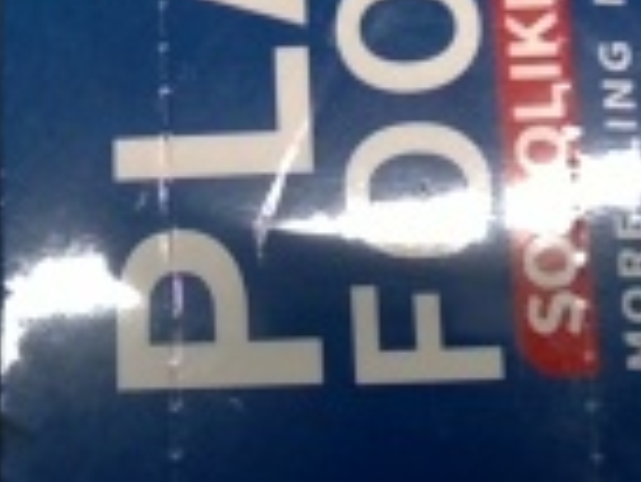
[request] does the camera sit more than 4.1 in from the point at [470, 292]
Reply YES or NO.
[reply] NO
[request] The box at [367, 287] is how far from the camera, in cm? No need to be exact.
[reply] 8 cm
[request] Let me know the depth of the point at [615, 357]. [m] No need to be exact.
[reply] 0.08 m
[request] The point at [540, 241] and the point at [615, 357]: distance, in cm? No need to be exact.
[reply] 1 cm
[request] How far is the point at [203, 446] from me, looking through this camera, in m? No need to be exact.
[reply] 0.08 m
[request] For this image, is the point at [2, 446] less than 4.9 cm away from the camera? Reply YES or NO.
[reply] NO
